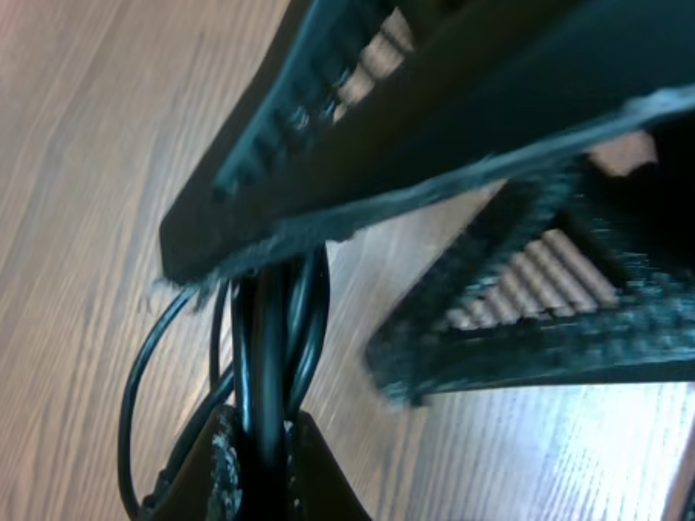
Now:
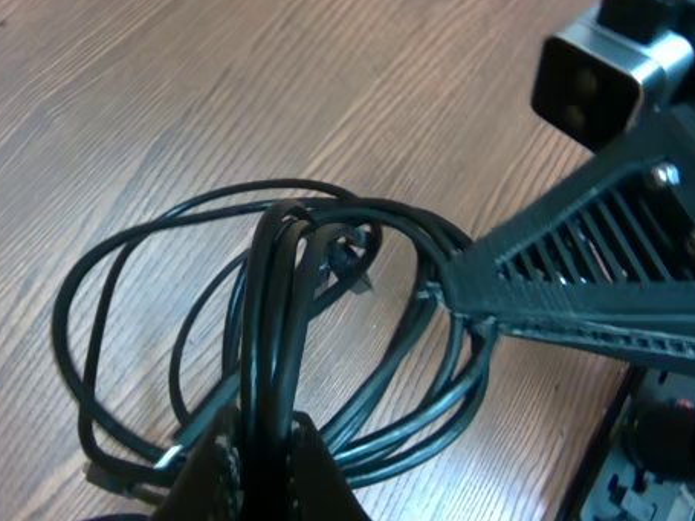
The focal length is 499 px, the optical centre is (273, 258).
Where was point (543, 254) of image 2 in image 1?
moved
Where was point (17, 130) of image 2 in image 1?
[38, 174]
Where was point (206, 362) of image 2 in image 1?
hidden
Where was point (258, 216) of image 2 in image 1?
hidden
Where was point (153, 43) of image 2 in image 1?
[124, 41]
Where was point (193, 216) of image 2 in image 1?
hidden
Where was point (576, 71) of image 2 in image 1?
moved
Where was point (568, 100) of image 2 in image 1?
moved
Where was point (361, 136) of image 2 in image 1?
hidden
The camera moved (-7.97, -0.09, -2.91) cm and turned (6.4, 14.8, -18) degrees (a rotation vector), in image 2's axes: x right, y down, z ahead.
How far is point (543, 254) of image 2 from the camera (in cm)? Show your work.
In image 1: it moved, so can't triangulate
Depth by eye ≈ 14.0 cm
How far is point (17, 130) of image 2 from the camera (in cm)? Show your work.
In image 1: (38, 174)
Lens distortion: small
With the camera's turn undone = (38, 174) rotated by (-6.4, -14.8, 18) degrees = (-98, 121)
Disparity in x = -98 − 17 = -115 px
Pixels from centre = -98 − 273 = -371 px
Depth = (focal length × move right − pixels from centre × move ahead) ÷ disparity = (499 × (-7.97) − (-371) × (-2.91)) ÷ (-115) = (-3977.03 − 1079.61) ÷ (-115) = -5056.64 ÷ (-115) = 44.0 cm
